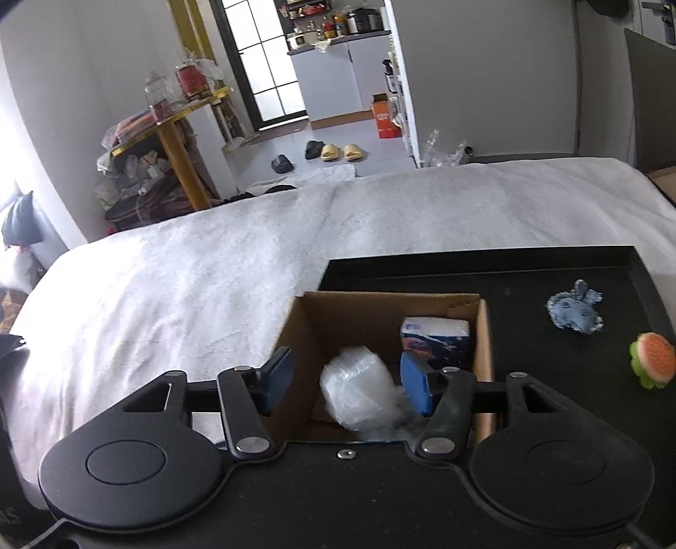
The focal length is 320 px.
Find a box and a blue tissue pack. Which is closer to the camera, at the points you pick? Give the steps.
Box: at (385, 126), depth ≈ 184.2 cm
Blue tissue pack: at (437, 340), depth ≈ 21.7 cm
Comparison: 21.7 < 184.2
Closer to the camera: blue tissue pack
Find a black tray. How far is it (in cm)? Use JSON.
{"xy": [587, 368], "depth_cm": 22.2}
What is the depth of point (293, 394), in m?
0.23
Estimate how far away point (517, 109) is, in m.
1.16
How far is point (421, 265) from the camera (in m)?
0.36
